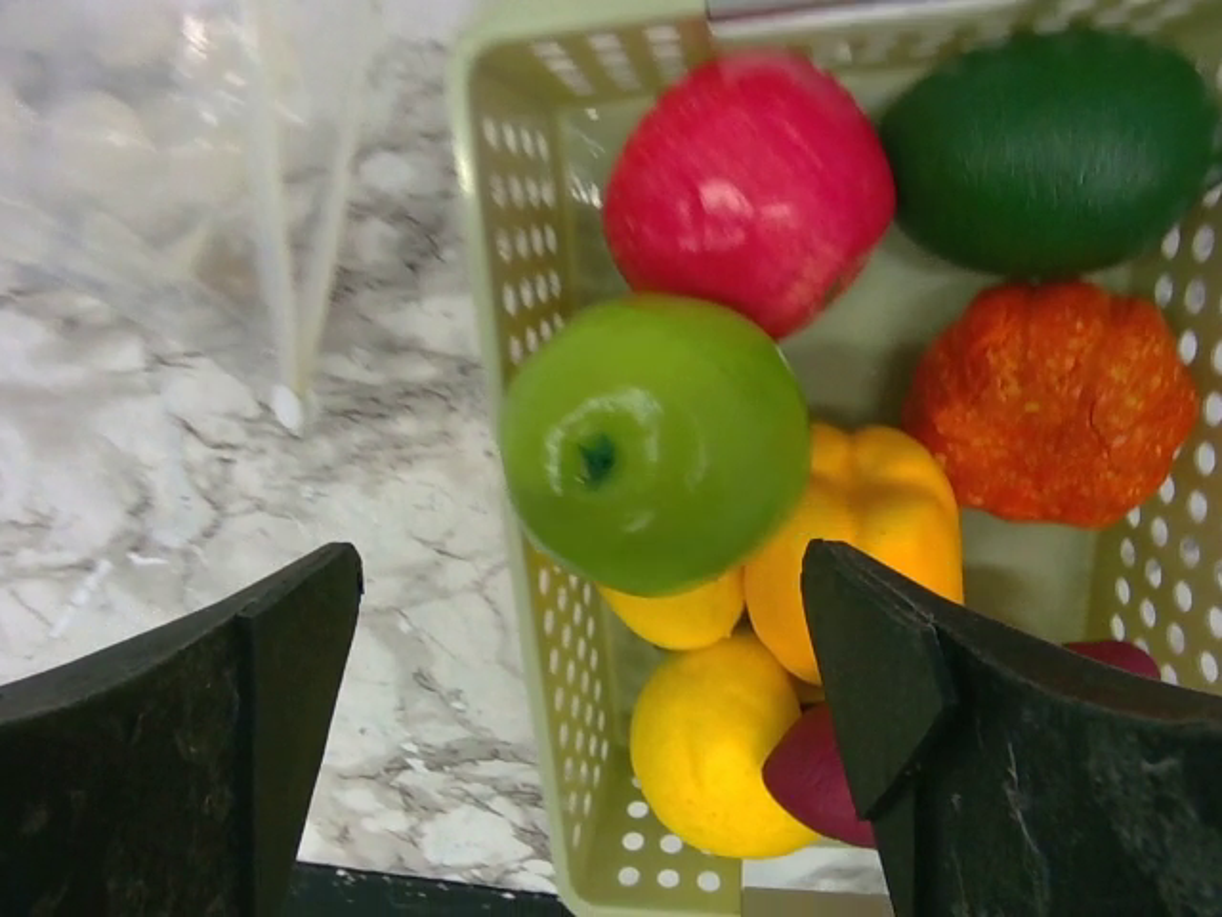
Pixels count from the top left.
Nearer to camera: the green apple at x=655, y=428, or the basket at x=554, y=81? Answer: green apple
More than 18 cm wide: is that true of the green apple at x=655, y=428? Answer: no
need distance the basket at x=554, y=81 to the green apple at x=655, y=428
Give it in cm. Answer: 12.3
